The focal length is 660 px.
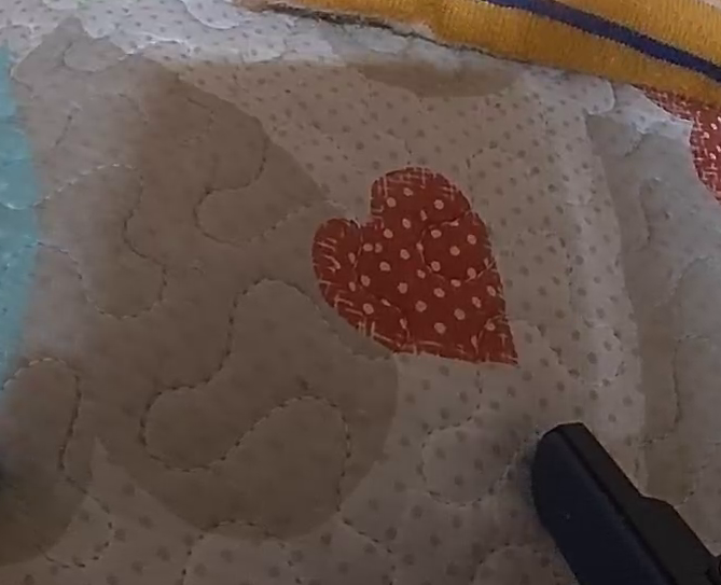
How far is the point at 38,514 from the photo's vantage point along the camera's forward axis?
0.325 ft

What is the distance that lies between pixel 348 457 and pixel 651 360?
7.0 centimetres

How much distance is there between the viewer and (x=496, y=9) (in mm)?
157

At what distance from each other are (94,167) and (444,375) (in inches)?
3.35

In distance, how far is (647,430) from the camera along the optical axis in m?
0.126

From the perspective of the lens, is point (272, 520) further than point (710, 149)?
No

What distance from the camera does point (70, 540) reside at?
98 mm

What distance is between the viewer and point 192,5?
17.0cm

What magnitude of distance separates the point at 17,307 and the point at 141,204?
0.034m

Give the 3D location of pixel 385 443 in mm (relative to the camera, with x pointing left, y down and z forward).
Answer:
(-5, 27, 116)

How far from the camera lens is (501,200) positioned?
0.149m

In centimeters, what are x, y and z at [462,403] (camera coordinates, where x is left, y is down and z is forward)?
(-1.9, 2.1, 12.2)

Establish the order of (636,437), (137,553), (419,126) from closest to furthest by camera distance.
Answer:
1. (137,553)
2. (636,437)
3. (419,126)

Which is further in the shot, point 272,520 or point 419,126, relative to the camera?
point 419,126

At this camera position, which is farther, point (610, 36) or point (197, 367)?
point (610, 36)

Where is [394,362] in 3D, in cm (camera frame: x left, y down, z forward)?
(-0.7, 1.3, 12.3)

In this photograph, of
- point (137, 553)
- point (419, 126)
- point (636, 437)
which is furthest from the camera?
point (419, 126)

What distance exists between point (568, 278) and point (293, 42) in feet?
0.305

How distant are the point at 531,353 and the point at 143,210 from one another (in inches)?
3.30

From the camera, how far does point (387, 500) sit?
11.1 centimetres

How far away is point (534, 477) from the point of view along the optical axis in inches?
4.51

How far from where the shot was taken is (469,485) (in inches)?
4.51

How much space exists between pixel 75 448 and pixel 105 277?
34 mm
